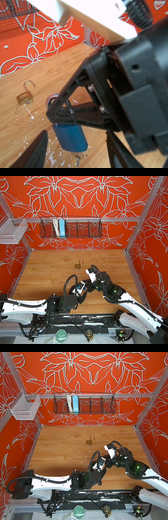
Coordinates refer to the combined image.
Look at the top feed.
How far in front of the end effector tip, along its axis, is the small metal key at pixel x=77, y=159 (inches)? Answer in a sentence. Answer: Looking down the gripper's axis, the fingertips are behind the small metal key at pixel x=77, y=159 by 3.2 in.
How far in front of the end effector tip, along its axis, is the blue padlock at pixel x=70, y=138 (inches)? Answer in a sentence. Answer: Looking down the gripper's axis, the fingertips are behind the blue padlock at pixel x=70, y=138 by 0.6 in.
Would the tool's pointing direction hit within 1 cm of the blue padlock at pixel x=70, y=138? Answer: no
